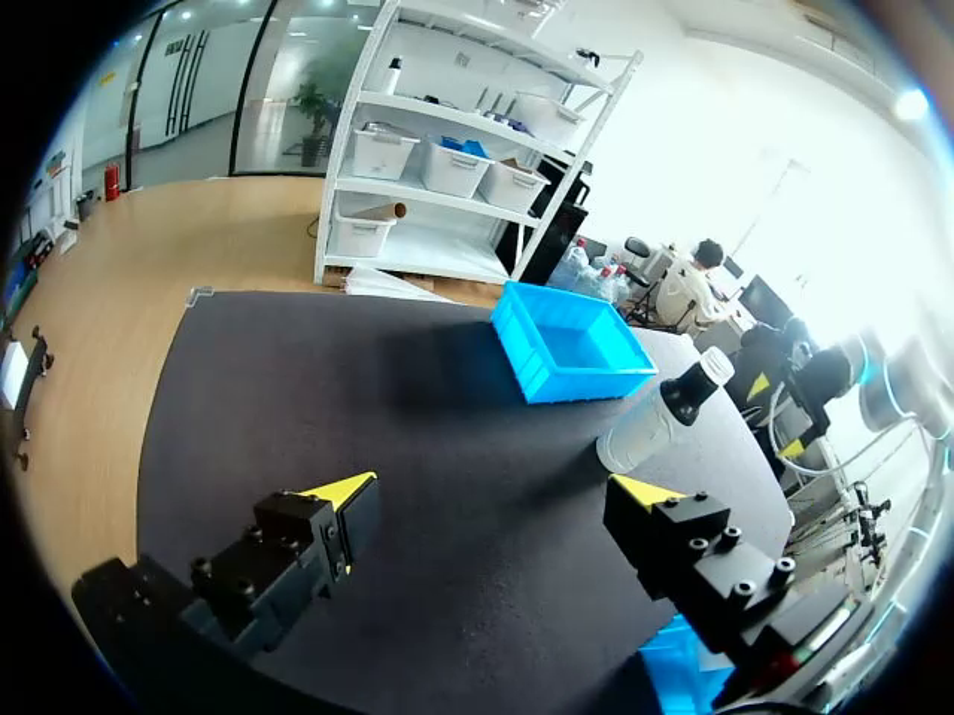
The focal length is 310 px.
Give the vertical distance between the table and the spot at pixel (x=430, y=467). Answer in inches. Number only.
0.0
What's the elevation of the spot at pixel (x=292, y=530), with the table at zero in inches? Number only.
7.6
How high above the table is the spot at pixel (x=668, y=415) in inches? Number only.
4.6
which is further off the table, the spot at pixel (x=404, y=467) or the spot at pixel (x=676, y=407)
spot at pixel (x=676, y=407)
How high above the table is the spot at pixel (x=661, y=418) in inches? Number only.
4.2
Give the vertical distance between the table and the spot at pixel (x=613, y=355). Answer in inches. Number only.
0.9
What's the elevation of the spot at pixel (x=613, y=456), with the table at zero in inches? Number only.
0.7
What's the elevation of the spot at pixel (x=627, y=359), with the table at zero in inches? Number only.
1.6
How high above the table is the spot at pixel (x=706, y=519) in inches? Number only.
9.3
